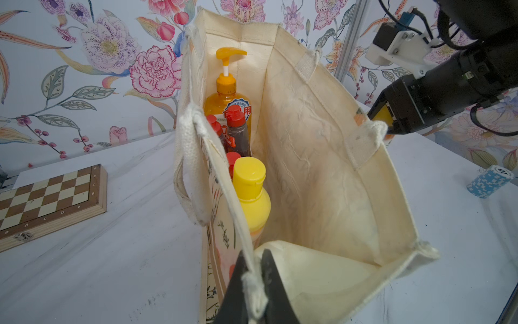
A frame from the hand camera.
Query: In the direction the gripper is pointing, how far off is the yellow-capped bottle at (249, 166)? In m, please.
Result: That'd be 0.068 meters.
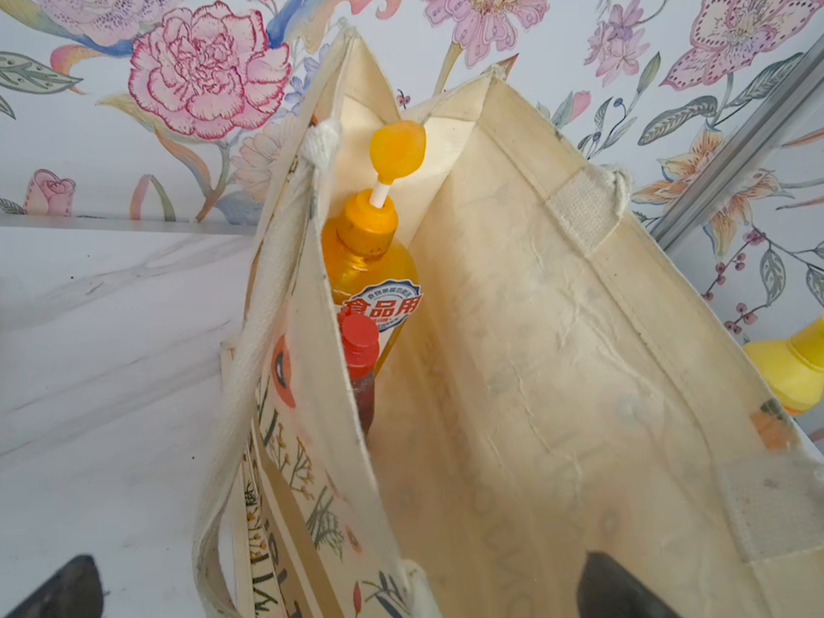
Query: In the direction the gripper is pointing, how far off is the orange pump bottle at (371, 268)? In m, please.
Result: That'd be 0.204 meters.
